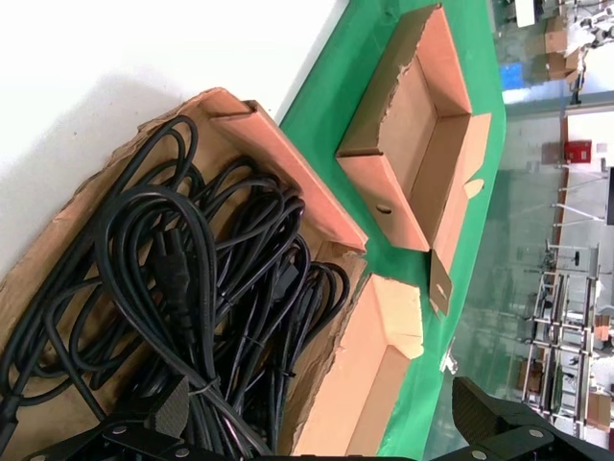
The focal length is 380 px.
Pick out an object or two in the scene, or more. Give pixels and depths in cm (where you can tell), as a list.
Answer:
- cables [174, 270]
- wall [345, 385]: 41.1 cm

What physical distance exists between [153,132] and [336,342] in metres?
0.230

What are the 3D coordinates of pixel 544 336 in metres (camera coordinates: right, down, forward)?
(2.526, 1.123, 3.985)

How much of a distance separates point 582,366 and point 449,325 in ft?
12.732

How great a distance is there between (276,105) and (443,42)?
0.981 ft

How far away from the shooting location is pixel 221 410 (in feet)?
0.676

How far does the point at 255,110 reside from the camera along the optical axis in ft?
0.758

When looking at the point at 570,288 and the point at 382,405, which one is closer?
the point at 382,405

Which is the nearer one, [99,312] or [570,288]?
[99,312]

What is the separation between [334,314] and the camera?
0.325m

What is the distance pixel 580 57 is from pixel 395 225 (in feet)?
17.940

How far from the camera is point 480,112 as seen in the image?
77.9cm

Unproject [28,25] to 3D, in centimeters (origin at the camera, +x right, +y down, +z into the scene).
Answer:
(-14.4, -10.6, 19.1)

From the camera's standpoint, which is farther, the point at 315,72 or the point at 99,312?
the point at 315,72

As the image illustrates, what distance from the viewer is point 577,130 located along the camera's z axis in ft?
15.672

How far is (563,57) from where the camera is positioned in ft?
14.626

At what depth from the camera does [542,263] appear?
444.6 cm

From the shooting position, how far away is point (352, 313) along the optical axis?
364mm
